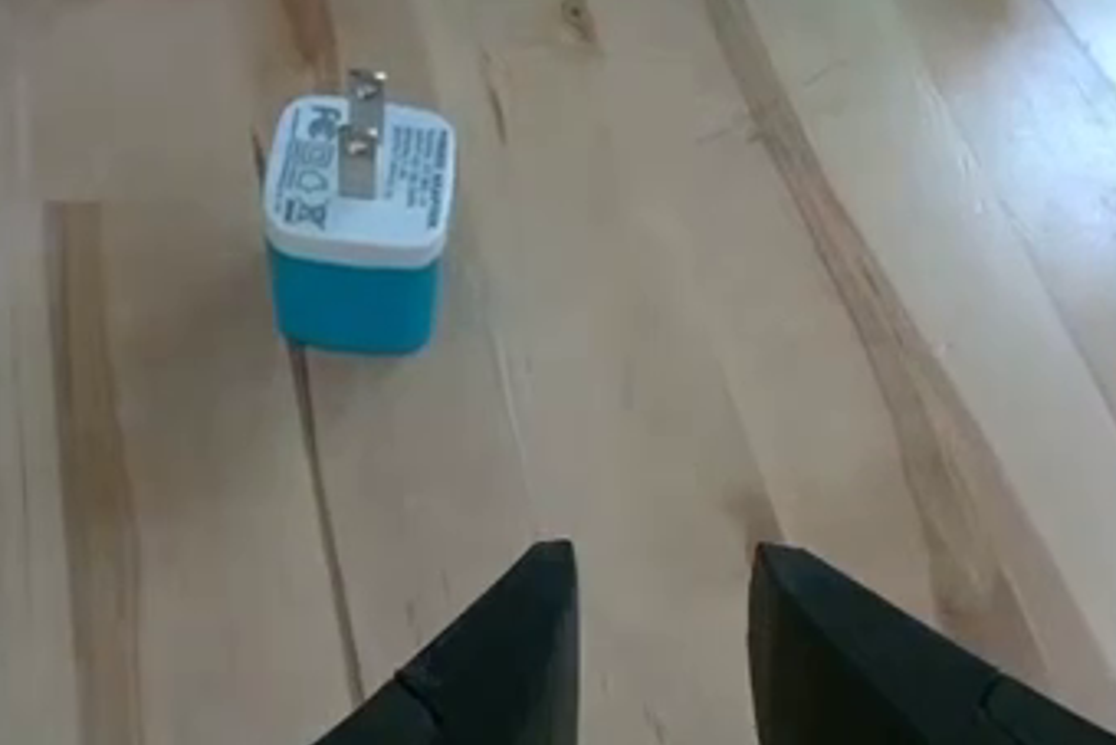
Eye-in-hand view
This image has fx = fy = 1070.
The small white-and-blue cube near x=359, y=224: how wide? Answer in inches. Roughly 1.2 in.
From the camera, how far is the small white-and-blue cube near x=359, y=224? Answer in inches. I'd estimate 7.3 in.
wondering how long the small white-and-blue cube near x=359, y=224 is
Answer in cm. It measures roughly 5.3 cm.
